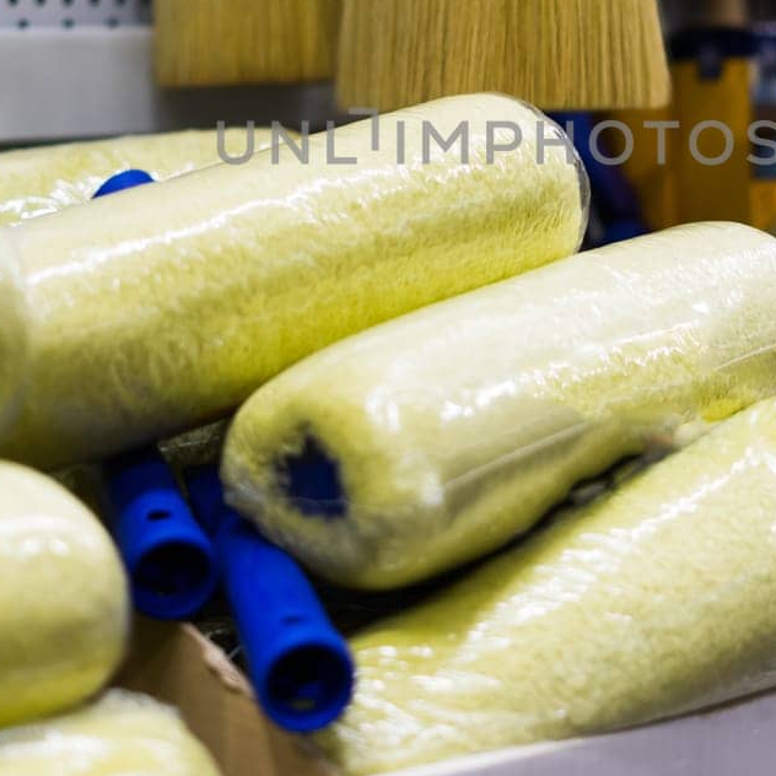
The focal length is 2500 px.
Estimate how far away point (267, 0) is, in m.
1.156
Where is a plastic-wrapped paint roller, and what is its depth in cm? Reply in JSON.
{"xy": [513, 395], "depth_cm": 82.6}
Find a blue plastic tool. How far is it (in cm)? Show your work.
Position in the image: (275, 618)
Edge pixels: (200, 468), (327, 723)
Span in the image = sqrt((327 - 200)^2 + (723 - 468)^2) = 285 px
Real span: about 9.0 cm
Depth = focal length * real span / span in the image = 2500 * 9.0 / 285 = 78.9 cm
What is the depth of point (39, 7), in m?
1.200
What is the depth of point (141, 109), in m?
1.216
